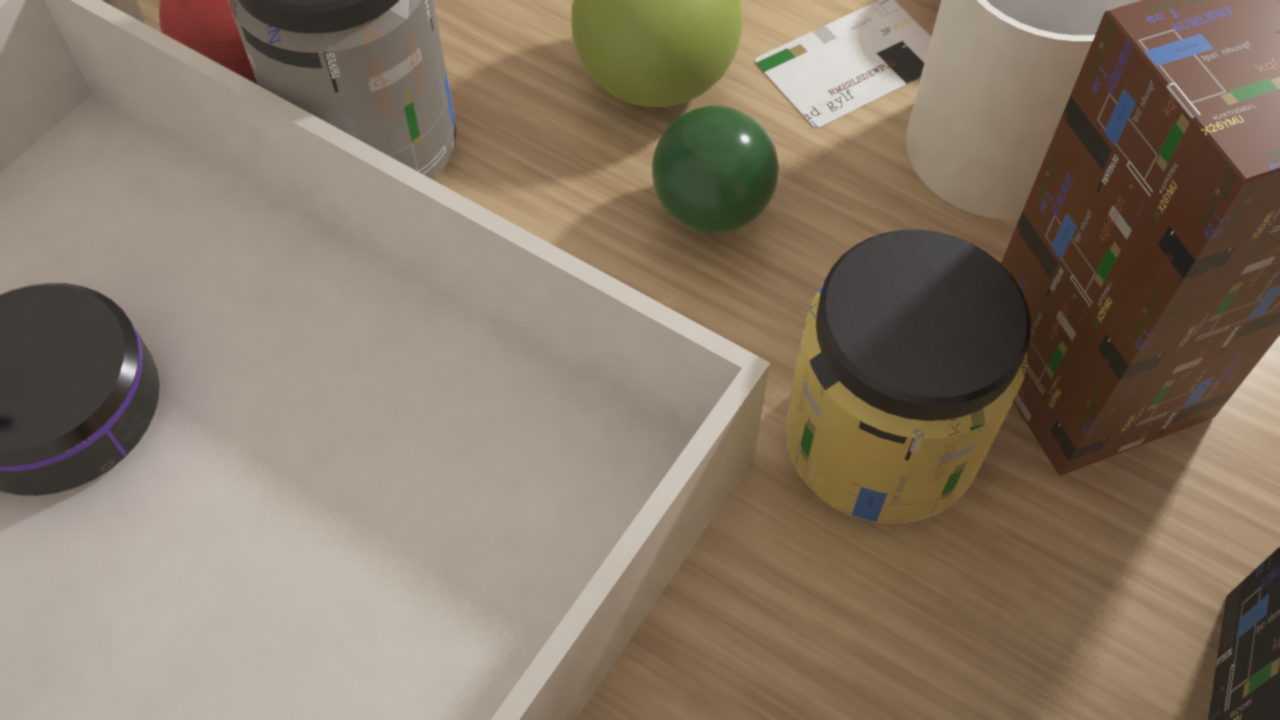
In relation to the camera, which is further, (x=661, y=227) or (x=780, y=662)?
(x=661, y=227)

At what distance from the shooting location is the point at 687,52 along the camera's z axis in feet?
1.905

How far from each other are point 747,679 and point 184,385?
265 mm

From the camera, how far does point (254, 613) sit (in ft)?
1.624

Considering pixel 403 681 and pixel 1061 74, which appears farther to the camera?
pixel 1061 74

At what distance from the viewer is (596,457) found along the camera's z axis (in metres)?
0.530

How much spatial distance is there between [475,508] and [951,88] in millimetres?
269

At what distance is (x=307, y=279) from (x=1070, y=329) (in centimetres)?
32.4

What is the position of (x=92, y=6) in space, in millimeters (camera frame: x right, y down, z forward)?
(-239, -154, 564)

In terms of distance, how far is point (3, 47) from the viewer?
1.886 feet

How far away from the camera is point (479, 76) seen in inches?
25.35

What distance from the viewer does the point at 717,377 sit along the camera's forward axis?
0.484m

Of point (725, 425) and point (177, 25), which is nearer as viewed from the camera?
point (725, 425)

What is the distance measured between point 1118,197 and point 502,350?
258 millimetres

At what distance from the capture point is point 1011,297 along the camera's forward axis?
456 mm

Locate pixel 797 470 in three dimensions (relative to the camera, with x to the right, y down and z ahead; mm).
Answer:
(64, 45, 523)

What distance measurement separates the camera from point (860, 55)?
2.134ft

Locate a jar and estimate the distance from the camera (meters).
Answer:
[905, 374], 0.440 meters

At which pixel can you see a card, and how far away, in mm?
(849,62), 648 mm
